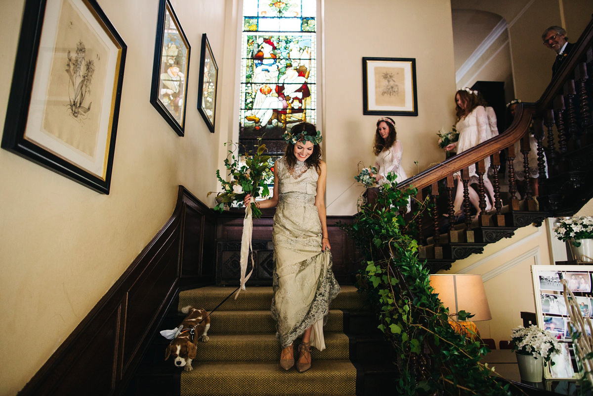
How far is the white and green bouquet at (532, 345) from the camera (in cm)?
211.9
